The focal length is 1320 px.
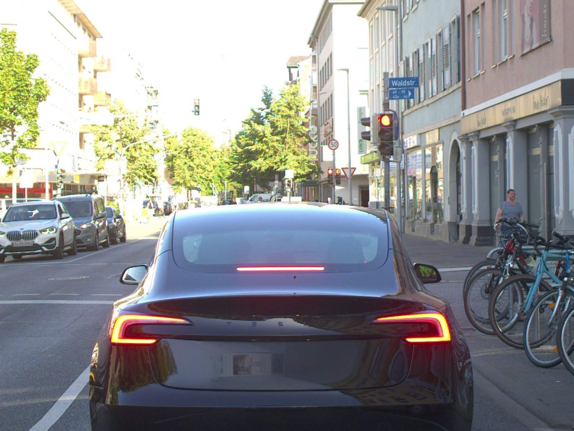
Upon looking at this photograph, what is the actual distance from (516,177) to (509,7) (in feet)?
14.6

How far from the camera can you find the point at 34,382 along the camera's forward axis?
10768mm

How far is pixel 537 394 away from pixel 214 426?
4.93m

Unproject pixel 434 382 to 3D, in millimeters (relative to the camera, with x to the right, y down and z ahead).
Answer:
(652, 737, 5865)

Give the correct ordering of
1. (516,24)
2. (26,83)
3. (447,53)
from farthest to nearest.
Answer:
(26,83) > (447,53) > (516,24)

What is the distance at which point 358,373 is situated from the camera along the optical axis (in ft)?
18.7

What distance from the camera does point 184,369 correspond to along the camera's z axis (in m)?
5.71

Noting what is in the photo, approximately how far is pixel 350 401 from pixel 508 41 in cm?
3038

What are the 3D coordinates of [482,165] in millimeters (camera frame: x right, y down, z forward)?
(5773, -1456, 38991)

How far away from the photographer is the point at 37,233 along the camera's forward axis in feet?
113

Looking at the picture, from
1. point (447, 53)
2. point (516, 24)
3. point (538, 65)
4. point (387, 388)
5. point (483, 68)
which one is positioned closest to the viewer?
point (387, 388)

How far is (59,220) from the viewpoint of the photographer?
35.1m

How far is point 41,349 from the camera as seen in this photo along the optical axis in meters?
13.2

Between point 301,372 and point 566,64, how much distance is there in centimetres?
2361

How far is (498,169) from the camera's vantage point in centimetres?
3727

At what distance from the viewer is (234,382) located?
5692 mm

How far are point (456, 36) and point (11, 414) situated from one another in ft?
114

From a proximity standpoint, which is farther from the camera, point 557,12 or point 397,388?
point 557,12

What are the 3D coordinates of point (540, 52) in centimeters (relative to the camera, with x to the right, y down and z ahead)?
(586, -375, 3059)

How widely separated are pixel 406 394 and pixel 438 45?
1704 inches

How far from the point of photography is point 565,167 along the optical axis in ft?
98.7

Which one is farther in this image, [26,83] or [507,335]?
[26,83]

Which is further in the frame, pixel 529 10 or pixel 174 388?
pixel 529 10
